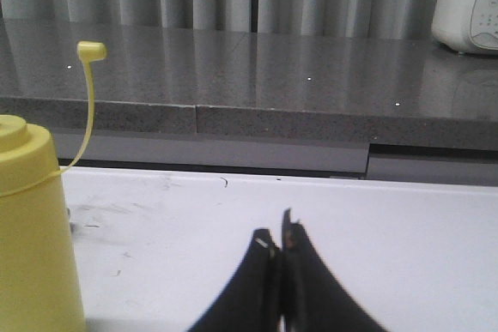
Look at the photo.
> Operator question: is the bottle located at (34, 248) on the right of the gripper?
No
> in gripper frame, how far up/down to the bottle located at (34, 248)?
7.3 cm down
